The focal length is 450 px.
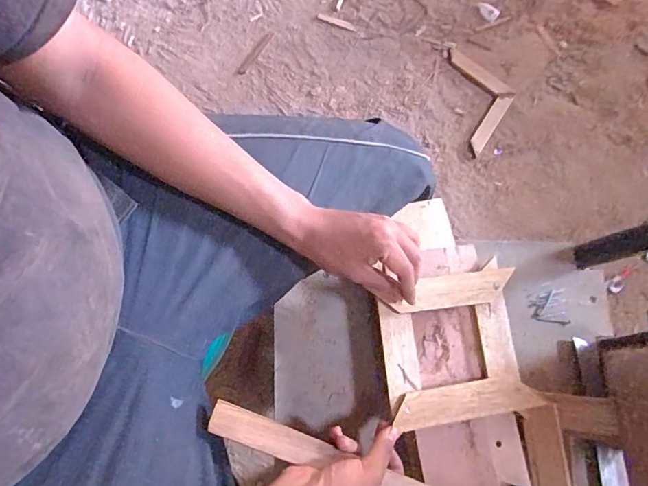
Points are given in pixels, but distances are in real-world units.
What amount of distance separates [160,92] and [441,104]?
854 mm

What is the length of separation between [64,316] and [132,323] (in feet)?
0.381

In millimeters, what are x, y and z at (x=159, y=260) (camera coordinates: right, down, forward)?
(-158, 17, 419)

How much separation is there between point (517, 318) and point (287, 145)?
0.351 meters

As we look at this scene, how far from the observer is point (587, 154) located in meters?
1.068

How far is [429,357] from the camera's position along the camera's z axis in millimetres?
500

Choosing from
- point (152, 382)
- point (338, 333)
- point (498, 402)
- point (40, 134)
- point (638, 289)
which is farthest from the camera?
point (638, 289)

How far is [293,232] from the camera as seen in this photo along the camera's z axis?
1.434 ft

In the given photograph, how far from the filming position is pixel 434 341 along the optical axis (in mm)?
504

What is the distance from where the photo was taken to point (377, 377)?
53.2 cm

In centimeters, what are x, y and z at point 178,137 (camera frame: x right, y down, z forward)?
(-13.2, -9.6, 39.6)

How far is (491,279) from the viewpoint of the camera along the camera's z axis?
0.507 metres

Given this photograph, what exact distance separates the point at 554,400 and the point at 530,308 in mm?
111

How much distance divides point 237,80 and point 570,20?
837 mm

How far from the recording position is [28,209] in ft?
0.877

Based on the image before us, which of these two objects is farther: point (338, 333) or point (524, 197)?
point (524, 197)

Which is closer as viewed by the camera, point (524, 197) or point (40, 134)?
point (40, 134)

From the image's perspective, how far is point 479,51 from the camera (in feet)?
3.754

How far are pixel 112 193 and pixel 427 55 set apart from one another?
0.971m

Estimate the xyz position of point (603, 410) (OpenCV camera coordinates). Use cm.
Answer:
(29.0, 17.4, 48.7)

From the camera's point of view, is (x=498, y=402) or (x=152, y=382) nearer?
(x=152, y=382)

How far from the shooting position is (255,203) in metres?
0.427

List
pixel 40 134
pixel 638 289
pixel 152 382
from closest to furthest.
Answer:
1. pixel 40 134
2. pixel 152 382
3. pixel 638 289
